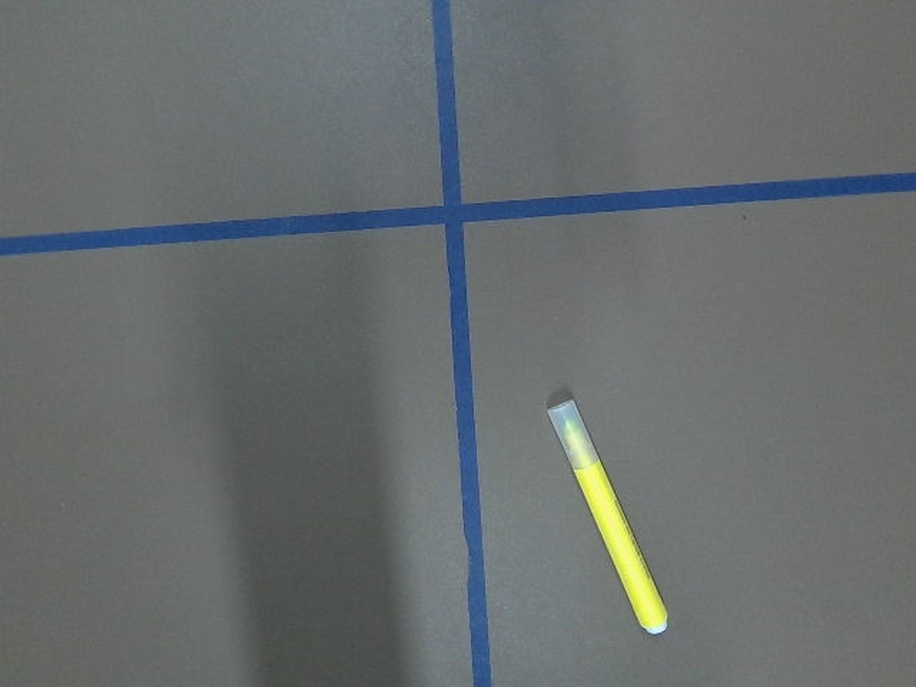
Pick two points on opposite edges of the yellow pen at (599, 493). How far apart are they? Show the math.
True span ≈ 13.9 cm
Edge pixels: (559, 403), (660, 632)
Span in pixels = √((660 - 559)² + (632 - 403)²) = 250 px
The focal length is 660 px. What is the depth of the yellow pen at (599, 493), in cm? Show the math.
Distance = focal length · true span / span in pixels = 660 · 13.9 / 250 = 36.7 cm
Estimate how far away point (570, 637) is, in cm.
37.2
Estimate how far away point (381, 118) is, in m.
0.37
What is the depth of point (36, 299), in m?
0.38
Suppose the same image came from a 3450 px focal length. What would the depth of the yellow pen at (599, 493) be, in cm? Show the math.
Distance = focal length · true span / span in pixels = 3450 · 13.9 / 250 = 191.8 cm
